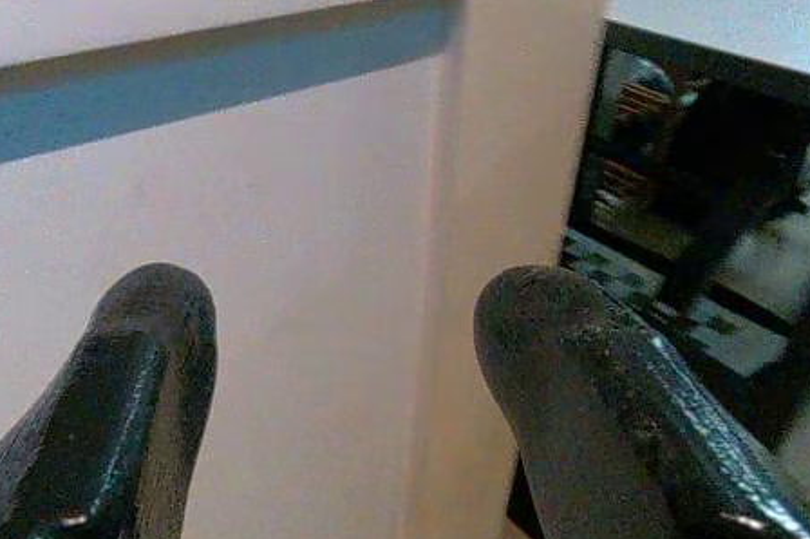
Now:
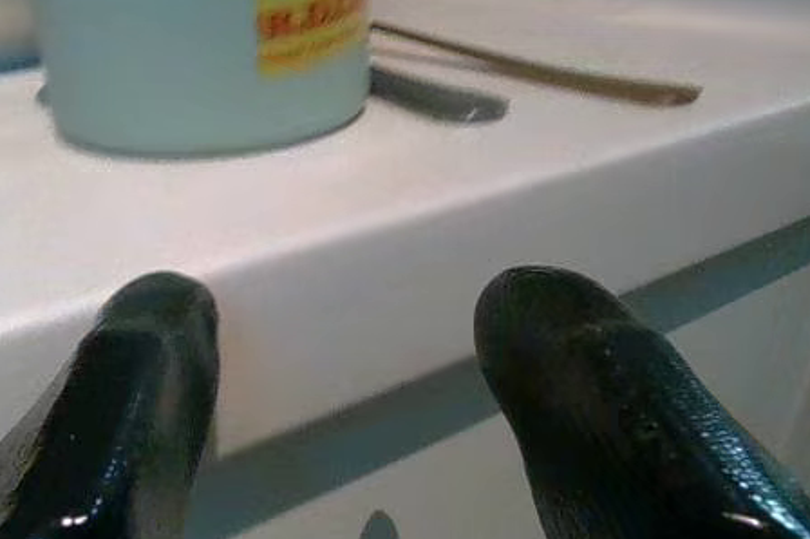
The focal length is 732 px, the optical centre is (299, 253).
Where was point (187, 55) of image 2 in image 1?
out of view
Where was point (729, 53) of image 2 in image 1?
out of view
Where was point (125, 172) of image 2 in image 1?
out of view
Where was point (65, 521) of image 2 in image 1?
on the gripper
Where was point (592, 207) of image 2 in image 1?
out of view
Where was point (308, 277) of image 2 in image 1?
out of view
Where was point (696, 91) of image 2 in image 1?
out of view
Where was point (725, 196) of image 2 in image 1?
out of view
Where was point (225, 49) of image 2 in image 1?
out of view
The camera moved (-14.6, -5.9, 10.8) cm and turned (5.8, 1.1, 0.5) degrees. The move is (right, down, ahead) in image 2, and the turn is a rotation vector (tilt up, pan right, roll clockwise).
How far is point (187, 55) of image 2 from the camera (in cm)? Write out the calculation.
Same point in image 1: out of view, so can't triangulate
Depth by eye ≈ 15.1 cm
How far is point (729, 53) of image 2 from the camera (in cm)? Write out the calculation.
Same point in image 1: out of view, so can't triangulate
Depth by eye ≈ 23.4 cm
